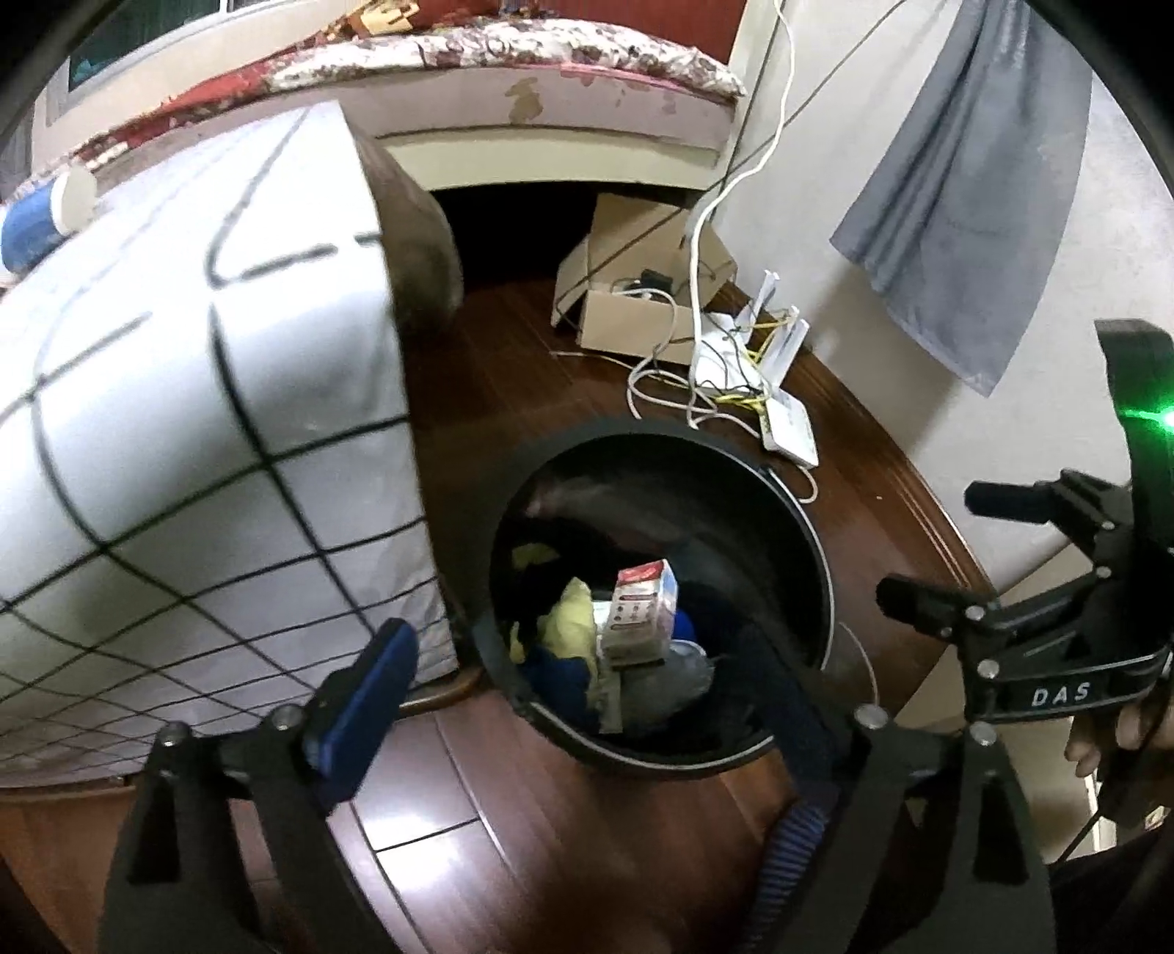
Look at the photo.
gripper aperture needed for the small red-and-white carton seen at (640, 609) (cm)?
6.1 cm

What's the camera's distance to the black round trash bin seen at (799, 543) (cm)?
29.5 cm

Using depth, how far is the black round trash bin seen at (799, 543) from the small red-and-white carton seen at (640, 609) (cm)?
15.9 cm

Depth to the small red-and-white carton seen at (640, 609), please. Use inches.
15.6 in

